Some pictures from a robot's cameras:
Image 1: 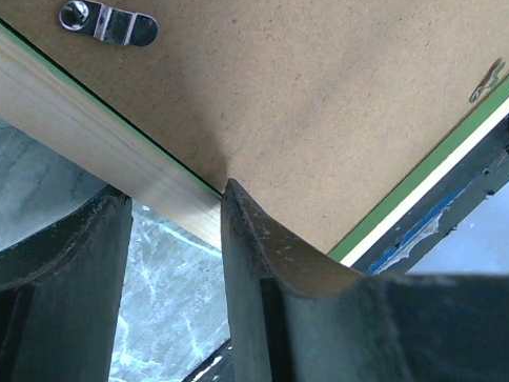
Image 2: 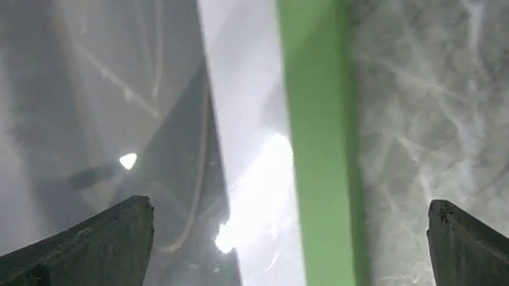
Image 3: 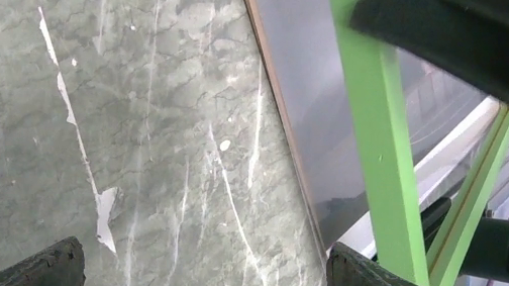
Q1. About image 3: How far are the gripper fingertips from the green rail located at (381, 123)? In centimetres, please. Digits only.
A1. 12.0

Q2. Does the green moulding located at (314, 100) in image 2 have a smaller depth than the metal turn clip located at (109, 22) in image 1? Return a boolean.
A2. false

